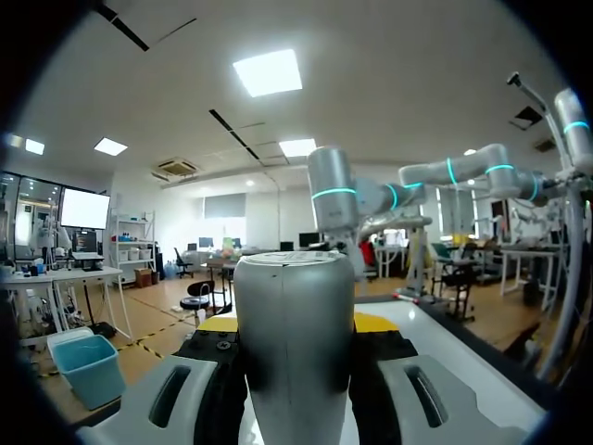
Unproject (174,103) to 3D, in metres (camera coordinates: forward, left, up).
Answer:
(1.616, 1.512, 1.508)

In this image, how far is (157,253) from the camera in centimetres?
400.5

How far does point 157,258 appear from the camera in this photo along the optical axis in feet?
12.951

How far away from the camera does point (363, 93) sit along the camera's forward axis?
5.883 feet

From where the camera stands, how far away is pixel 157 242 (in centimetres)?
407.1

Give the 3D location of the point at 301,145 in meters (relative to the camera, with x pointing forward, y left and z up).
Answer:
(3.167, -0.008, 1.452)

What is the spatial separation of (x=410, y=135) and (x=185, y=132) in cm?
354.7

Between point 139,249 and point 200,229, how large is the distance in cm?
217.8

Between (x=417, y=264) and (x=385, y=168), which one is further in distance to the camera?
(x=385, y=168)

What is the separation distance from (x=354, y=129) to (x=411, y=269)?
216.1cm

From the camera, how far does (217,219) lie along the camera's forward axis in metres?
5.248

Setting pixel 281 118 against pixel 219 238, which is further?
pixel 219 238

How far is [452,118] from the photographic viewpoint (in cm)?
184.1

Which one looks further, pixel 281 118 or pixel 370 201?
pixel 281 118

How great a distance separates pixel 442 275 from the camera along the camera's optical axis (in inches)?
82.02

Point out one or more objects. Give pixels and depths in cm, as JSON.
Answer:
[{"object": "grey cylindrical probe", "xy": [295, 344], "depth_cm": 6.3}]

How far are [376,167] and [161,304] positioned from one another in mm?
4858

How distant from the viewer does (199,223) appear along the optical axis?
543.1 centimetres
